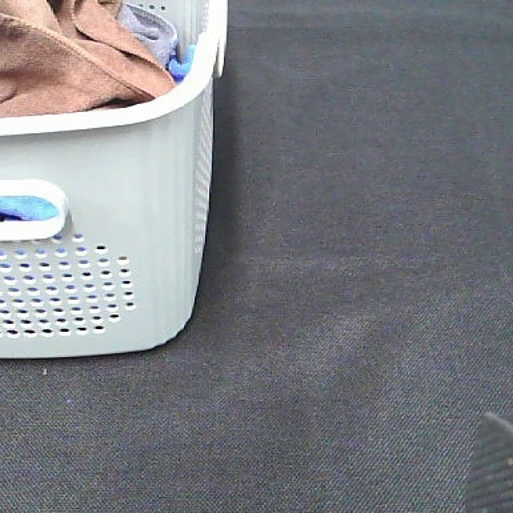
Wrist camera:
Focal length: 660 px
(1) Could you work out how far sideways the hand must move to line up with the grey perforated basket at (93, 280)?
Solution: 6.0 cm to the left
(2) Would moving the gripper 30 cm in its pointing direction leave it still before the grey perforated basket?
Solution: No
